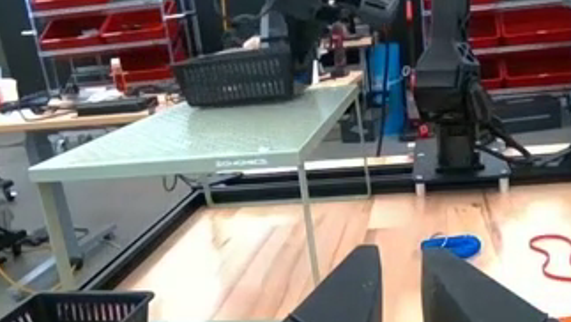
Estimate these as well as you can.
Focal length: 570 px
The riser at (223, 149) has a depth from the camera of 46.7 cm.
In camera coordinates, the point at (122, 206) has a depth of 329.0 cm.
Between the point at (412, 223) and the point at (297, 149), the one that lies farther from the camera is the point at (412, 223).
